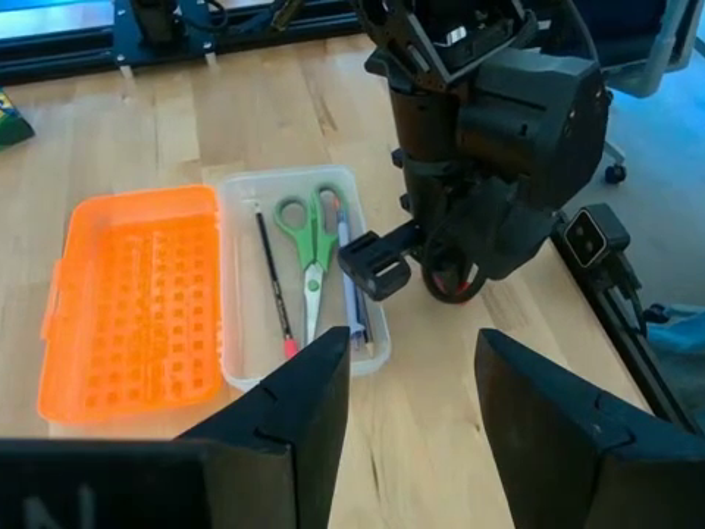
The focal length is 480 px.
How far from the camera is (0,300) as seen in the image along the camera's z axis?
0.444 m

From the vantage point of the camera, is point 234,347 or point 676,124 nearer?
point 234,347

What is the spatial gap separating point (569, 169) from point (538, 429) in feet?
0.692

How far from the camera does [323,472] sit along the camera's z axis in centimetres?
7.7

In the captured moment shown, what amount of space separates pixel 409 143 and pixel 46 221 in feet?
1.300

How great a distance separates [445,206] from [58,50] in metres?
0.596

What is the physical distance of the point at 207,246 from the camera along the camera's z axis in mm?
467

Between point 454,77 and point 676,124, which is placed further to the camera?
point 676,124

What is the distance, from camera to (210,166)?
533 millimetres

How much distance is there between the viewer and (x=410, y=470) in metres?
0.355

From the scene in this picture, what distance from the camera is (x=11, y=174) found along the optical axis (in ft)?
1.742

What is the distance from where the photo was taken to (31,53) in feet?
2.070

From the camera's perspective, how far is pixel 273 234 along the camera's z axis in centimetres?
47.1

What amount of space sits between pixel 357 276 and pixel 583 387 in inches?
10.63

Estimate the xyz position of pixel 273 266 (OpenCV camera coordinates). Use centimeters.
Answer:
(-7.3, 0.2, 44.6)

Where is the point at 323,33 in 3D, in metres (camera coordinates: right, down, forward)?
(-0.039, -0.319, 0.658)

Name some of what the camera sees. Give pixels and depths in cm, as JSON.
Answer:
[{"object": "thin pencil", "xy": [273, 279], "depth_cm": 43.9}]

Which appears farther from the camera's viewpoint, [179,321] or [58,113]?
[58,113]
